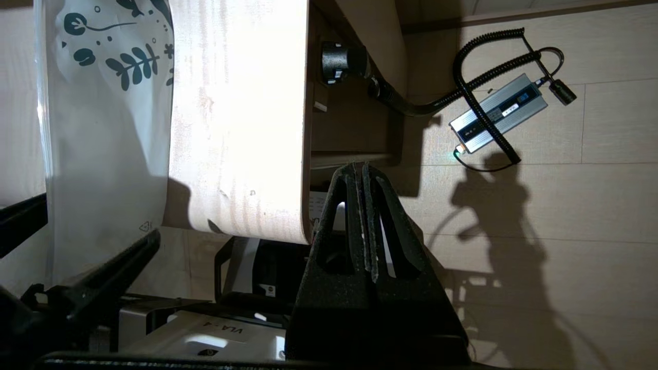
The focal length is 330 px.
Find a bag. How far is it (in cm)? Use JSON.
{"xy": [103, 128], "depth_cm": 23.3}
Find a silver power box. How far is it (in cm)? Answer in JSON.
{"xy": [498, 113], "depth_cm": 85.1}
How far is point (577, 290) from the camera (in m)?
0.870
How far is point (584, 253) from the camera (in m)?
0.854
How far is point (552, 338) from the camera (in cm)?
90.4
